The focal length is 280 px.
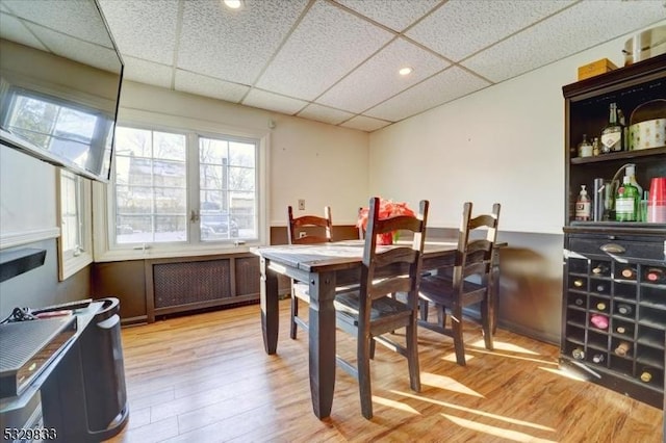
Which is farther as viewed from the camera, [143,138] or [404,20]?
[143,138]

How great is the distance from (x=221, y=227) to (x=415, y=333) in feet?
8.04

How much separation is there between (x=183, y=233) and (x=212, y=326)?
1.05m

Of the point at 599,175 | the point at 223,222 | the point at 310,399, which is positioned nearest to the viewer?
the point at 310,399

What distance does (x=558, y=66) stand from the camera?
224 cm

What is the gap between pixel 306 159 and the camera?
12.1 ft

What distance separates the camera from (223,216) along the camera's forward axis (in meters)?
3.22

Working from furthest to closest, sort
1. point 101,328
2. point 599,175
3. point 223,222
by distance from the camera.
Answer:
1. point 223,222
2. point 599,175
3. point 101,328

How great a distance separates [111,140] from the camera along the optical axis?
5.71 ft

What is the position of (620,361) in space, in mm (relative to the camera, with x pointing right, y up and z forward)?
(1751, -852, 1675)

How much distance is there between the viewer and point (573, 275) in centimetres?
184

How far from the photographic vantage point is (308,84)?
2.68 m

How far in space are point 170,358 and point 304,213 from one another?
216 cm

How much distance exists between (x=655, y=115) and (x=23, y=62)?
319 cm

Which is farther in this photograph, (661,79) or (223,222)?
(223,222)

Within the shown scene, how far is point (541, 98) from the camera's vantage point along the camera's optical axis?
2.34m

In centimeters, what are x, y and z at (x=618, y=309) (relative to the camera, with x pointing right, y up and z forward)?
(171, -53, 165)

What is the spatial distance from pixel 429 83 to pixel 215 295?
3118 millimetres

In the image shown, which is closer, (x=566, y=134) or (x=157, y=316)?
(x=566, y=134)

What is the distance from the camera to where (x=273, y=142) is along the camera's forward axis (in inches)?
136

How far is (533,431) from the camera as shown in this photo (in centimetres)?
136

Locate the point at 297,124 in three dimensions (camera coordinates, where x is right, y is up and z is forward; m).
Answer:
(-0.47, 1.28, 3.61)

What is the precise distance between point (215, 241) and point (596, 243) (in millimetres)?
3313
